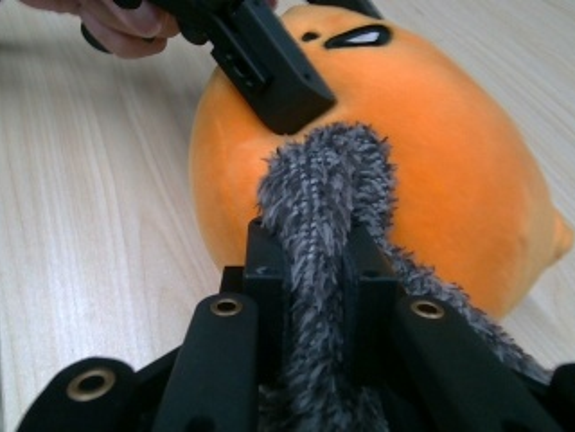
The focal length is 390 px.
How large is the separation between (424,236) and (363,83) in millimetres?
49

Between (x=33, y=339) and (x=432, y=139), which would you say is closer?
(x=432, y=139)

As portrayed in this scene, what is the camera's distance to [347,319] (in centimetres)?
7.7

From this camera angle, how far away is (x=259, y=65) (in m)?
0.10

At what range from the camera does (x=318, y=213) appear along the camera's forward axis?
0.09m

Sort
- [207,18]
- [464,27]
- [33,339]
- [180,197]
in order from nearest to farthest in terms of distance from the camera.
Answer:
1. [207,18]
2. [33,339]
3. [180,197]
4. [464,27]

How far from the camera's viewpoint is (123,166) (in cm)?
20.6

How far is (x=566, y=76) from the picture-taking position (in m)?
0.32

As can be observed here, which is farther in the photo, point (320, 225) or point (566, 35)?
point (566, 35)

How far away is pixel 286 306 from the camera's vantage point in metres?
0.08

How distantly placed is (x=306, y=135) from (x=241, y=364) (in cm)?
6.3

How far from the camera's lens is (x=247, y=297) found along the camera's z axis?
7.1 centimetres

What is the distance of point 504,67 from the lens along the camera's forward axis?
0.31m

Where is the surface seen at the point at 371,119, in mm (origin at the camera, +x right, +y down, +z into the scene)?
(23, -26, 108)

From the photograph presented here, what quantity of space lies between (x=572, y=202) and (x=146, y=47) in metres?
0.25

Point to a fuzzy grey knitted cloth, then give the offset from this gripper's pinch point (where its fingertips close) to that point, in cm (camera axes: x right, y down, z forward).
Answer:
(324, 234), offset (0.6, -0.3, -2.9)

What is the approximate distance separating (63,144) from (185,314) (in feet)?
0.40

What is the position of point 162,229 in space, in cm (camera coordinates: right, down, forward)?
(-6.1, 0.7, 18.8)
